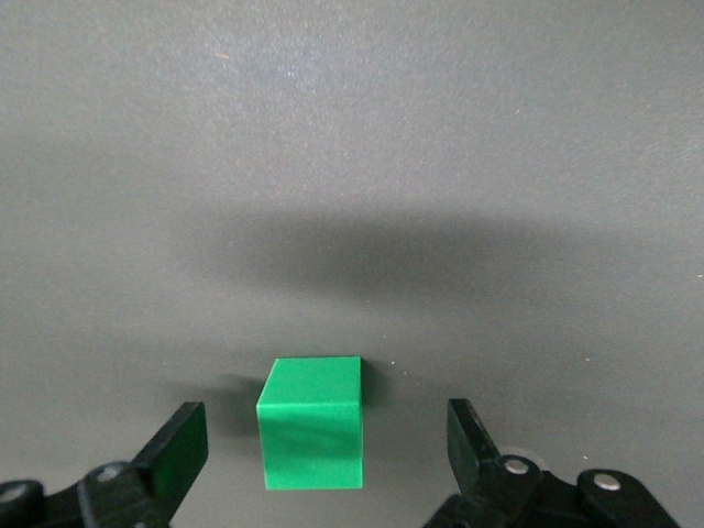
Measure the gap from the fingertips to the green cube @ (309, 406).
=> 2.5 centimeters
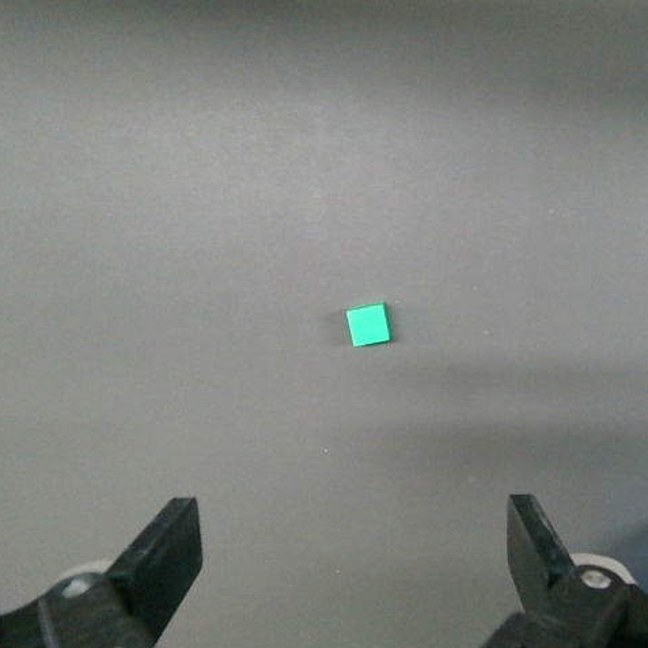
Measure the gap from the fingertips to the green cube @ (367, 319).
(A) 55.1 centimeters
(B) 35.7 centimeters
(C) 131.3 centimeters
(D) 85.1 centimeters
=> B
